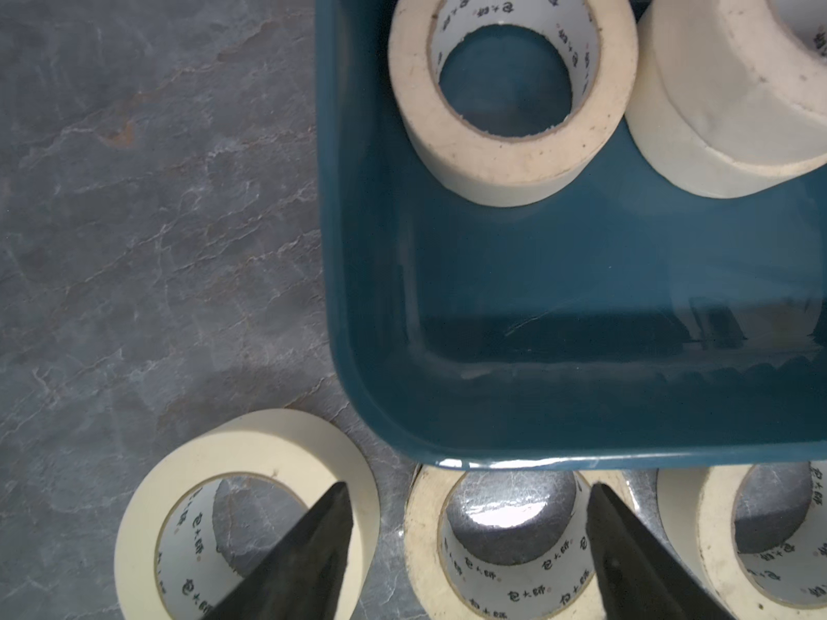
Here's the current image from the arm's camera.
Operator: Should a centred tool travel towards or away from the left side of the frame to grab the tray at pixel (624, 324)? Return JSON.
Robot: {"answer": "away from"}
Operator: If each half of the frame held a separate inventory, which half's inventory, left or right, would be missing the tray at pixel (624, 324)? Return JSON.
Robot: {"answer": "left"}
